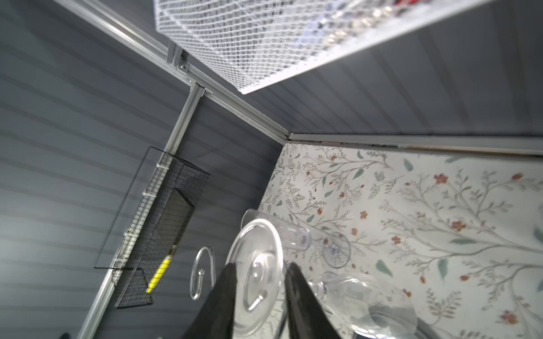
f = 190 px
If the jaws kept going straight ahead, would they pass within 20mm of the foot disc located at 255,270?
No
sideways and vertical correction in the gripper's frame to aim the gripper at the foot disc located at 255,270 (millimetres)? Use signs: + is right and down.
[-3, 42]
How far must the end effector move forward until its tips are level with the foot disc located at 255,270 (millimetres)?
32
